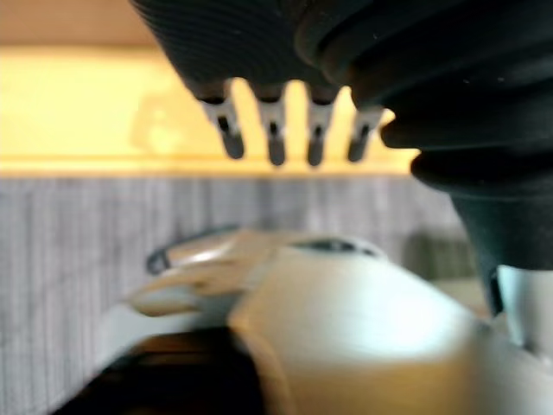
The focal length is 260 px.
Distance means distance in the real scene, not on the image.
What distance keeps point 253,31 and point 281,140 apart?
0.073 meters

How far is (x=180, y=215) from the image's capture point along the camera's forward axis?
1.661 feet

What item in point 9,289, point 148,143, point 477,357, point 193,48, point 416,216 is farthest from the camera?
point 416,216

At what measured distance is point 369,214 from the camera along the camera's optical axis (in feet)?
1.921

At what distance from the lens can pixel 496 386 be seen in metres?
0.103

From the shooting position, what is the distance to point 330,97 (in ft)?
0.353

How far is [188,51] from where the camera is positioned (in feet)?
0.245

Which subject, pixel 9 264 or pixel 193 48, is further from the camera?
pixel 9 264

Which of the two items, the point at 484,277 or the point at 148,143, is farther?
the point at 148,143

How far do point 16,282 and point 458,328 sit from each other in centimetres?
63.9

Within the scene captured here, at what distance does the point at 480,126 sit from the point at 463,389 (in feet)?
0.351

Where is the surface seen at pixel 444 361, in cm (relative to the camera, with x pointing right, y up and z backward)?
(6.7, -6.1, -10.9)

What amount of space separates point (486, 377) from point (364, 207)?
19.51 inches

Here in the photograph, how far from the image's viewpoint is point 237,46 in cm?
7.2

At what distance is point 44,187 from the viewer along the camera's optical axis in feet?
1.530

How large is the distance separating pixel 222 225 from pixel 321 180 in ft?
0.763

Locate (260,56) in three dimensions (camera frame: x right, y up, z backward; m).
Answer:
(-0.007, 0.047, -0.076)

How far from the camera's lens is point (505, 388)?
102mm

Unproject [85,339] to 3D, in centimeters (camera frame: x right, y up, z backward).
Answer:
(-35.1, -21.8, -45.9)

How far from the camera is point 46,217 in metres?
0.464

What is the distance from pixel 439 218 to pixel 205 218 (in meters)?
0.534

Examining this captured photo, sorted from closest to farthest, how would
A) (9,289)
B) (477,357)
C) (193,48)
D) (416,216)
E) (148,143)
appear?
1. (193,48)
2. (477,357)
3. (148,143)
4. (9,289)
5. (416,216)
